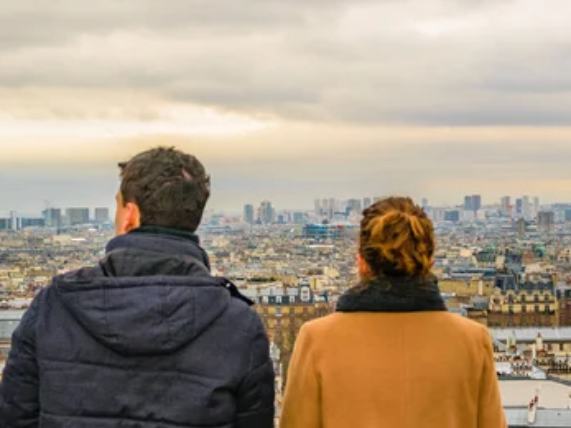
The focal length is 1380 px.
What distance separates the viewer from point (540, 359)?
45.4 metres

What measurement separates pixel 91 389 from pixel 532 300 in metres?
70.6

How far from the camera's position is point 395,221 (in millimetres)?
5165

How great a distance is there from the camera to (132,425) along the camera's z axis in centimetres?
496

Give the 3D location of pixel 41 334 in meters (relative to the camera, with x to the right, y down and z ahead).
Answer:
(-0.89, 0.44, 5.07)

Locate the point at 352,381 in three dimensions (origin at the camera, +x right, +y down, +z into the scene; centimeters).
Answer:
(26, 64, 531)

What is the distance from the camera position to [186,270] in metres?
5.03

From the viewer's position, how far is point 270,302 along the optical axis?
69.9m

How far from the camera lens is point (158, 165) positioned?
511cm

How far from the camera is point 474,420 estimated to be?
17.6 feet

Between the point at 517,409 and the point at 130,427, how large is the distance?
922 inches

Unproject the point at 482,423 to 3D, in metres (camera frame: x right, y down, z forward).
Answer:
(0.78, 0.83, 5.43)

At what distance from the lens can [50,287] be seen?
5.09m

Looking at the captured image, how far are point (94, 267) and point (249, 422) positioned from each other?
80cm

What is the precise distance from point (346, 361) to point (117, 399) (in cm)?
92

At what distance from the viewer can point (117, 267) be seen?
5.08 meters

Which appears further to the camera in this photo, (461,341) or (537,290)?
(537,290)

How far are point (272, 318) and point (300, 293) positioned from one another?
143 inches

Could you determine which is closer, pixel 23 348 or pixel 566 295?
pixel 23 348

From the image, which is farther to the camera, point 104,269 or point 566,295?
point 566,295

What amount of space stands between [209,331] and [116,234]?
608mm
